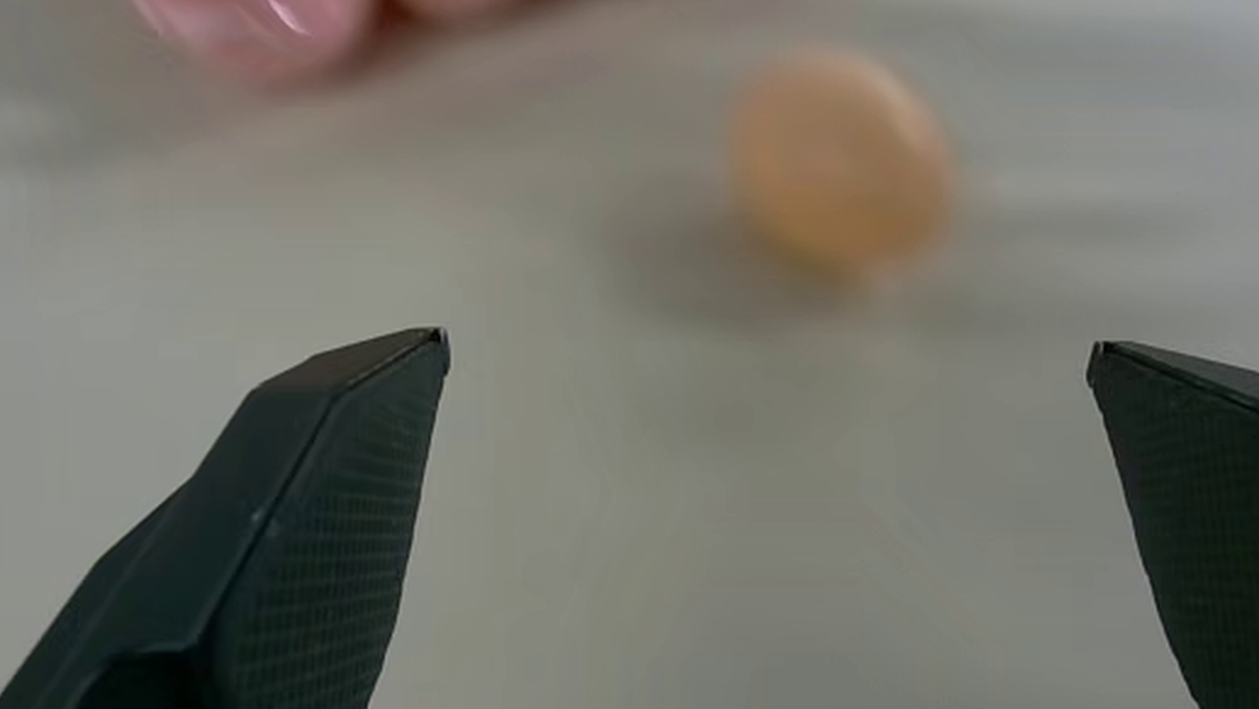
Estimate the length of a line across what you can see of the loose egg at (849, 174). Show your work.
Real size ~ 5.0 cm
Endpoints: (748, 84), (928, 244)
Apparent size = sqrt((928 - 748)**2 + (244 - 84)**2) = 241 px
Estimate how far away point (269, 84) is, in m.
0.21
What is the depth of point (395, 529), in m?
0.09
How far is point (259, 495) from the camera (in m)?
0.06
